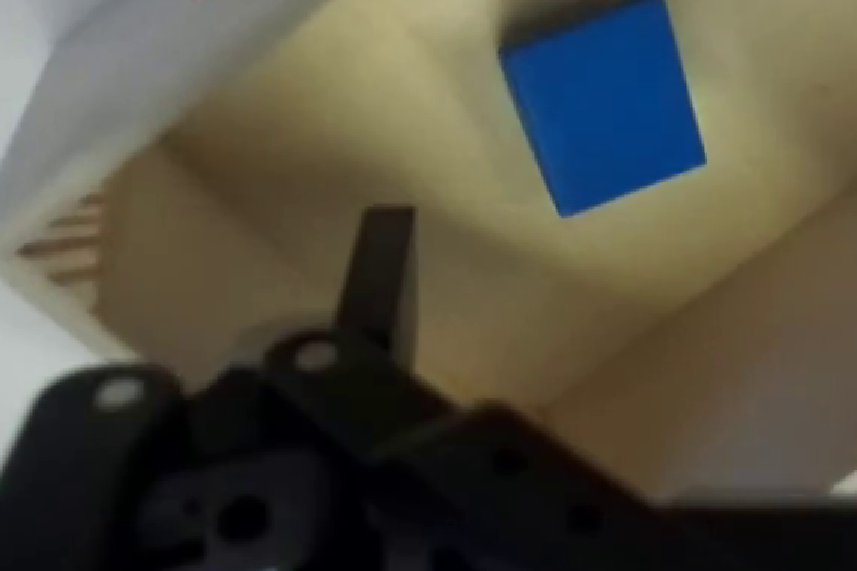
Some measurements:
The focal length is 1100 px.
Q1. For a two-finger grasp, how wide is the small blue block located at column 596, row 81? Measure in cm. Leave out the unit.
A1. 3.0

